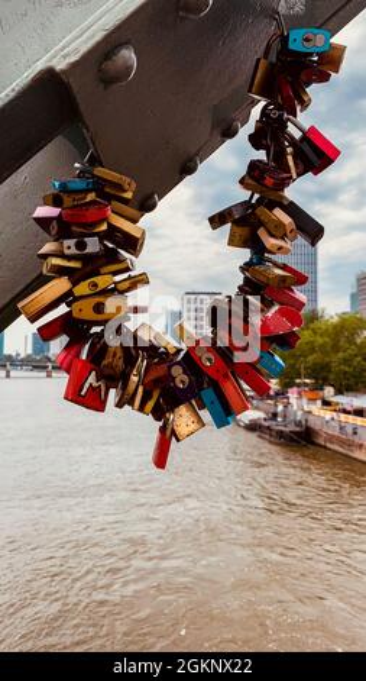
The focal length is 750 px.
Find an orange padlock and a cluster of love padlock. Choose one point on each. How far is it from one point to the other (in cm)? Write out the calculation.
Orange padlock: at (87, 386), depth ≈ 65.8 cm
Cluster of love padlock: at (119, 234), depth ≈ 67.4 cm
Gap across the image ≈ 13.8 cm
Depth gap = 67.4 - 65.8 = 1.6 cm
Straight-line distance = sqrt(gap across the image^2 + depth gap^2) = sqrt(13.8^2 + 1.6^2) = 13.9 cm
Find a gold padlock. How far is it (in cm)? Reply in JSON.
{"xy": [45, 299], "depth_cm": 65.0}
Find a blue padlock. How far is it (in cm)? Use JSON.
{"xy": [75, 184], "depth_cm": 64.5}
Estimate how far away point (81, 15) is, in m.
0.58
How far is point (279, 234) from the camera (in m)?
0.69
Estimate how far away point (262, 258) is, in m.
0.71
